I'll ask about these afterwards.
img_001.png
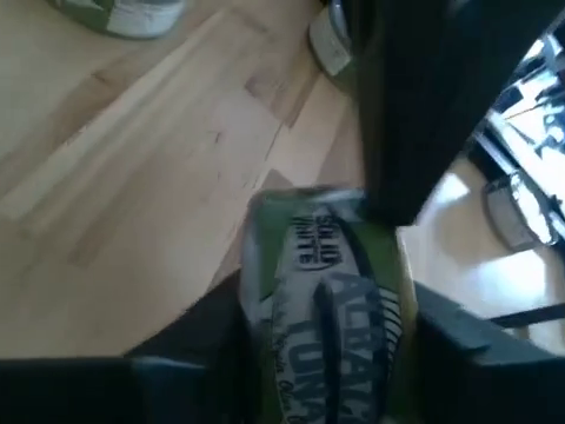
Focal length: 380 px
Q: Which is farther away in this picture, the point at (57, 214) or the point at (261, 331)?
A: The point at (57, 214).
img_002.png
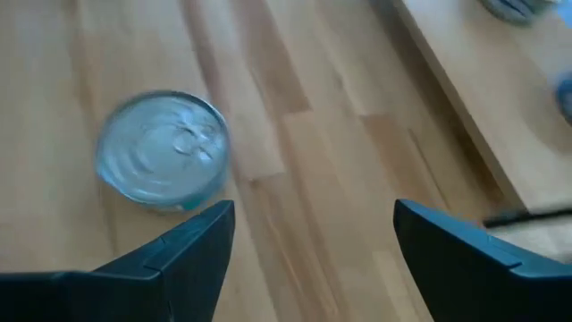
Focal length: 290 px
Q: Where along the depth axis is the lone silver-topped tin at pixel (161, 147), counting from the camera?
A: 20.1 cm.
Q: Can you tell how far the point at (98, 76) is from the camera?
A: 24.1 cm.
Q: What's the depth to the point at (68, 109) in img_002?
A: 22.6 cm.
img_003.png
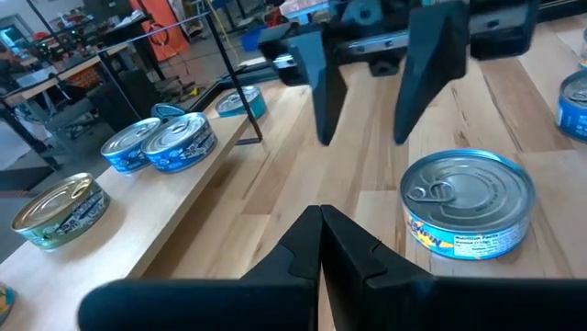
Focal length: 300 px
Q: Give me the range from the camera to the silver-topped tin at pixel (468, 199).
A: 20.8 cm.
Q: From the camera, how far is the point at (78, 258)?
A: 27.8 cm.
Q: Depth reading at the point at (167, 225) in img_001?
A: 17.8 cm.
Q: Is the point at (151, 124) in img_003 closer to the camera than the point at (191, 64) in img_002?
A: No.
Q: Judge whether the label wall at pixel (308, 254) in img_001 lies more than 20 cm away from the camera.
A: No.
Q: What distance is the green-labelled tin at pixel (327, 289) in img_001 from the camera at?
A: 7.4 cm.
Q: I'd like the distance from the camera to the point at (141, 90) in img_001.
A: 20.0 cm.
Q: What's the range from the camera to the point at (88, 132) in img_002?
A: 22.3 cm.
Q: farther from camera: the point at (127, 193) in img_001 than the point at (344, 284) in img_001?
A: Yes.
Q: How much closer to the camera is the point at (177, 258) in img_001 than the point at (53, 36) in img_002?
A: 7.0 cm.
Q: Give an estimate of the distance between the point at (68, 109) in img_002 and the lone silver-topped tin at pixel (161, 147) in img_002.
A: 9.4 cm.
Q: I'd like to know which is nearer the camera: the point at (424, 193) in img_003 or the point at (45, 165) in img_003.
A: The point at (424, 193) in img_003.
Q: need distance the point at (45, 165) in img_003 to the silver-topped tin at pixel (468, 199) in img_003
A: 437.5 cm.
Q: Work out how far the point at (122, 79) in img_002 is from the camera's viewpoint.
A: 24.4 cm.
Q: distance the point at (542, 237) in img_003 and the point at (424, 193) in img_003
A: 7.9 cm.
